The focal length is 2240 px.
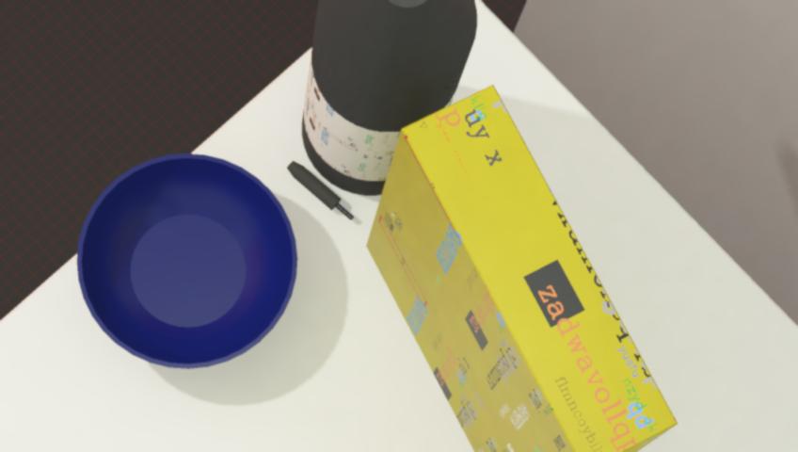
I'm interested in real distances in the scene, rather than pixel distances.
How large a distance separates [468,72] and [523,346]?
366 millimetres

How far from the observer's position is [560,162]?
145.6cm

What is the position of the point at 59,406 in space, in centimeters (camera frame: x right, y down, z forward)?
(-21.1, 11.2, 139.5)

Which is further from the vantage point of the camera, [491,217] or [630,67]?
[630,67]

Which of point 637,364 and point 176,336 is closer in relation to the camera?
point 637,364

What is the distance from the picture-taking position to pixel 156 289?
1412mm

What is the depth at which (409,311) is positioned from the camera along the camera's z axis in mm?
1391

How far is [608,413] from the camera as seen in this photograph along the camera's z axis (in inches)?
44.53

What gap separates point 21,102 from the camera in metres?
2.143

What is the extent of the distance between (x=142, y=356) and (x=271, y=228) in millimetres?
116

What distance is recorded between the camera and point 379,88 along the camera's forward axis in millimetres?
1212

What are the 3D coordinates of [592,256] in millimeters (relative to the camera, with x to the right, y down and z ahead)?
(124, 20, 1443)

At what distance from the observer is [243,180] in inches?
55.29

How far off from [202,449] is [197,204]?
0.508ft

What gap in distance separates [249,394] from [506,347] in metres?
0.288

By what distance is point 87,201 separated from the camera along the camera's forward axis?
2.127m

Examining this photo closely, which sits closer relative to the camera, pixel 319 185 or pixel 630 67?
pixel 319 185

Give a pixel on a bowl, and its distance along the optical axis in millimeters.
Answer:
[186,261], 1418 millimeters
